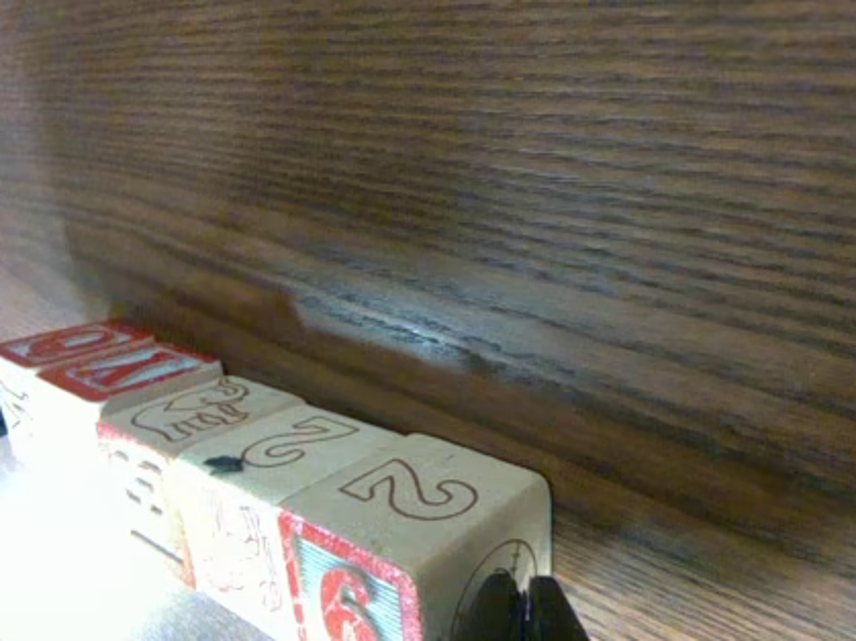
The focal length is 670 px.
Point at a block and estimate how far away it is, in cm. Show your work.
Location: (430, 517)
Opposite edges: (304, 639), (499, 461)
Apparent span = √((499 - 304)² + (639 - 461)²) = 264 px
Physical span ≈ 4.0 cm
Distance from the camera = focal length × physical span / apparent span = 670 × 4.0 / 264 = 10.2 cm
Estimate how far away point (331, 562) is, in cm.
9.2
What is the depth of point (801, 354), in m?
0.077
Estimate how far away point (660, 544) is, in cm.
9.6
